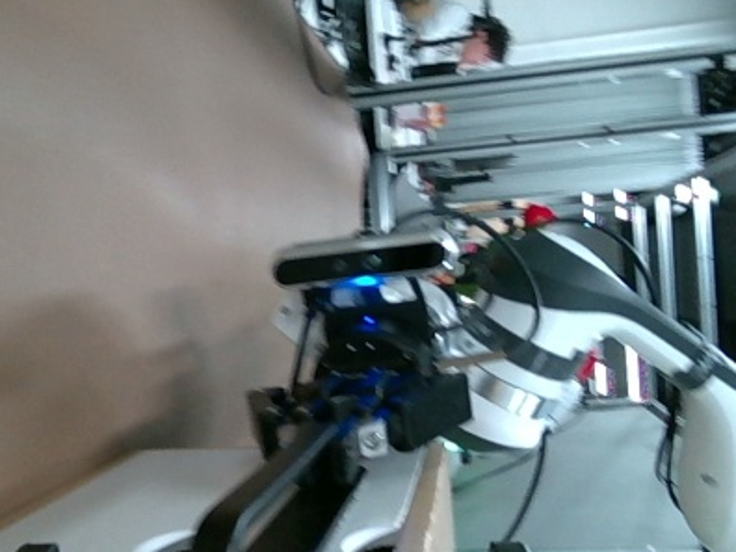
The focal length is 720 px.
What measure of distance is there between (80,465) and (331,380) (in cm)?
15.5

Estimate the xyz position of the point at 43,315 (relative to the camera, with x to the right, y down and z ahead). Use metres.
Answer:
(-0.177, 0.021, 0.383)

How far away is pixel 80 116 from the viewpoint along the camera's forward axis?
0.438 m

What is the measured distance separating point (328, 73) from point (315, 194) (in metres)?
0.276

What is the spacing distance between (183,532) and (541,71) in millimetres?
1307

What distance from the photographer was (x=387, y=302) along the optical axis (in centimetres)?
47.1

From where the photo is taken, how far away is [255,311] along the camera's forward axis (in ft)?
2.488

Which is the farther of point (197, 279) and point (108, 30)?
point (197, 279)

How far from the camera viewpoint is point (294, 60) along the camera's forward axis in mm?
1034

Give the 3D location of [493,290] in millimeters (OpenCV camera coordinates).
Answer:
(92, 11, 542)

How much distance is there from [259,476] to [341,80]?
1213 millimetres

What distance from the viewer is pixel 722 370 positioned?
0.564 meters

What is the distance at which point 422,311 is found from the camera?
18.79 inches

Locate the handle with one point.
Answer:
(262, 528)

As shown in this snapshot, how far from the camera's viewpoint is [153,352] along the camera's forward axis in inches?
20.23

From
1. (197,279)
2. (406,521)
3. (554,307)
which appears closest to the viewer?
(406,521)

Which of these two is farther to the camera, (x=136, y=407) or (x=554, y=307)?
(x=554, y=307)

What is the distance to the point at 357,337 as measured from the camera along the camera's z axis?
1.482 feet
